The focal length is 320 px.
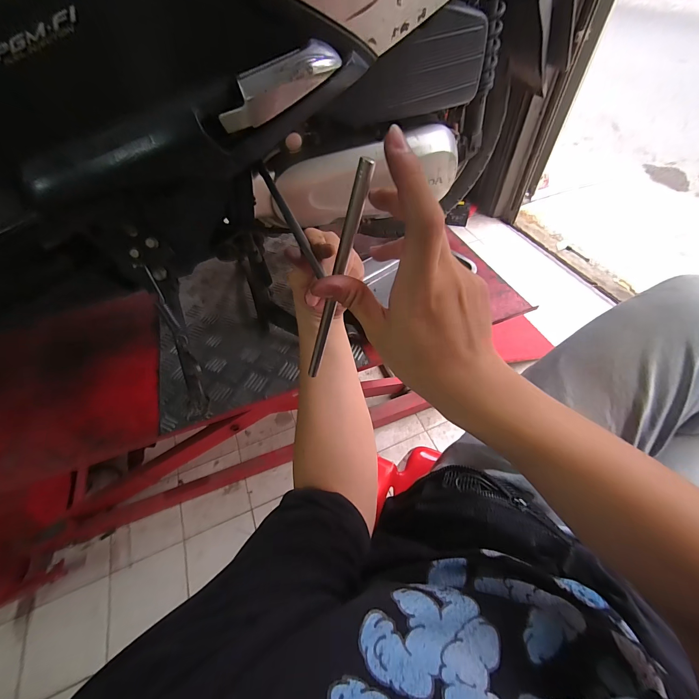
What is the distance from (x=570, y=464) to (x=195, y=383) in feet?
1.443

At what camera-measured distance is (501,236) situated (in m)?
1.792

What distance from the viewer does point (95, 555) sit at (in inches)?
36.52

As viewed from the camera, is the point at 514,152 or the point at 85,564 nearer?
the point at 85,564

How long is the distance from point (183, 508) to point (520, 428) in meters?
1.095

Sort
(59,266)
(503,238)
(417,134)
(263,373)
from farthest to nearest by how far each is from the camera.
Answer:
1. (503,238)
2. (263,373)
3. (417,134)
4. (59,266)

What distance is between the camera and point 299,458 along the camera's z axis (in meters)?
0.375

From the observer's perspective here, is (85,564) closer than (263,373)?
No

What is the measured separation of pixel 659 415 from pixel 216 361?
0.698 m

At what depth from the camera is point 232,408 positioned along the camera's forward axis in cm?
59.1

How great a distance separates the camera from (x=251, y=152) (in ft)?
1.162

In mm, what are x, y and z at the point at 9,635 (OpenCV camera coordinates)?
(-891, 751, 832)

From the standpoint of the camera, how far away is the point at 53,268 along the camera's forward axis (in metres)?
0.407

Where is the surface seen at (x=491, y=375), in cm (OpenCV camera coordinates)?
(9.5, 1.7, 21.1)

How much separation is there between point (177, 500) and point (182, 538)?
10.4 centimetres

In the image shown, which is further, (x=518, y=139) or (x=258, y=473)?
(x=518, y=139)

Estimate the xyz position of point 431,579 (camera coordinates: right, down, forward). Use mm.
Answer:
(79, 223, 307)

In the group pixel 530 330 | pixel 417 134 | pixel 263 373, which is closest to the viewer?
pixel 417 134

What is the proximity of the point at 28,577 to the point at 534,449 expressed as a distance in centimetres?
133.4

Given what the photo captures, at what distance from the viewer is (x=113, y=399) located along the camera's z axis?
629 millimetres

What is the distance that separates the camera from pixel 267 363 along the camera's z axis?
0.638m

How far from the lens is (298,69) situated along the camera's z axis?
0.299 metres

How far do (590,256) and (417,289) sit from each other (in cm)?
210.1
